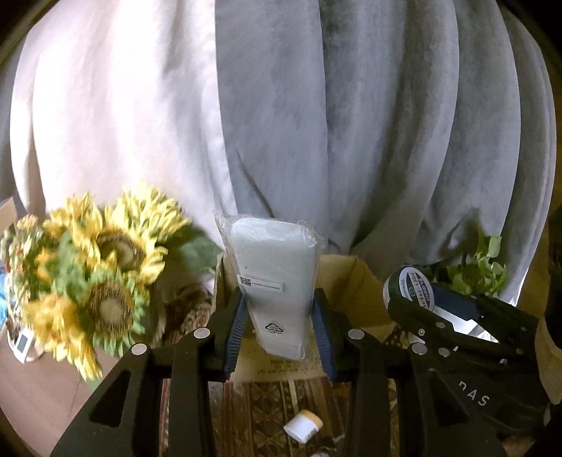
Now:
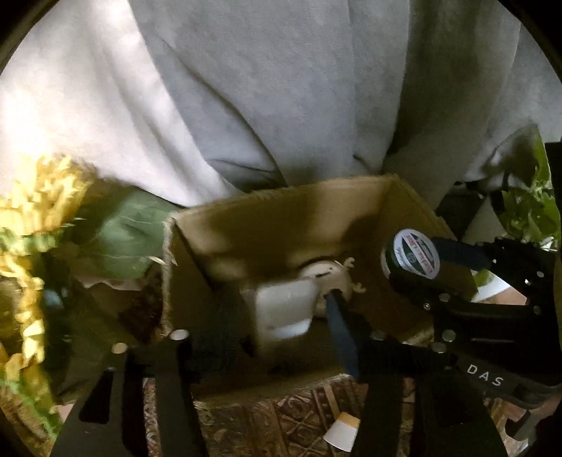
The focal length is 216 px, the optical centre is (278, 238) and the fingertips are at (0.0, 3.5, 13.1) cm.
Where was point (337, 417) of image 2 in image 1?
[299, 413]
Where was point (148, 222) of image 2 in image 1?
[208, 252]
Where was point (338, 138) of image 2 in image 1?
[319, 230]
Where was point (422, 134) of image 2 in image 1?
[373, 230]
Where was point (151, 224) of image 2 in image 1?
[210, 254]
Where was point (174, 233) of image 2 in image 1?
[221, 264]
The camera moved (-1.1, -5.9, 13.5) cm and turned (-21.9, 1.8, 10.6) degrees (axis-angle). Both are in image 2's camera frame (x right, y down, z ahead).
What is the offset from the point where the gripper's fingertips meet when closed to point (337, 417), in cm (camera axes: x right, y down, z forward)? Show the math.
Match in image 1: (299, 413)
Lens distortion: too large to triangulate
Depth ≈ 16.6 cm
Right of the camera ≈ 6.4 cm
Down from the camera ≈ 19.3 cm
From the fingertips = (right, down, depth) - fingertips = (6.4, 19.3, 16.6) - (0.0, 3.5, 13.1) = (6.4, 15.8, 3.5) cm
If I closed now, would that point be between the fingertips? no
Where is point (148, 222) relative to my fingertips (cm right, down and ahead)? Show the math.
Match in image 1: (208, 252)
Lens distortion: too large to triangulate
Depth ≈ 14.8 cm
Right of the camera ≈ -10.3 cm
Down from the camera ≈ -1.2 cm
From the fingertips = (right, down, depth) - fingertips = (-10.3, -1.2, 14.8) - (0.0, 3.5, 13.1) = (-10.3, -4.7, 1.7) cm
If I closed now, would that point be between the fingertips? no
